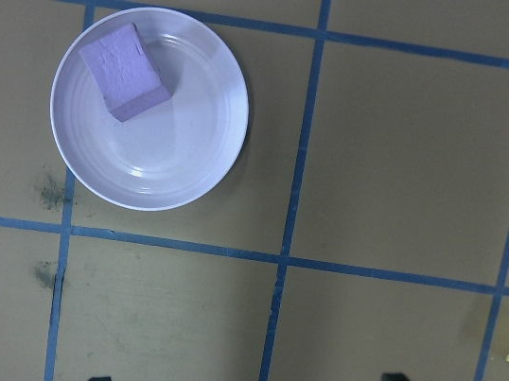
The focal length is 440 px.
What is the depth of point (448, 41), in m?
0.453
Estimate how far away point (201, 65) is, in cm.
45.3
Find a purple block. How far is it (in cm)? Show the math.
Pixel: (116, 59)
Opposite edges: (105, 36), (143, 110)
Span in the image = sqrt((143 - 105)**2 + (110 - 36)**2) = 83 px
Physical span ~ 7.5 cm
Distance from the camera = focal length * physical span / span in the image = 440 * 7.5 / 83 = 39.8 cm
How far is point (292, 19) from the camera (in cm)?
45.2
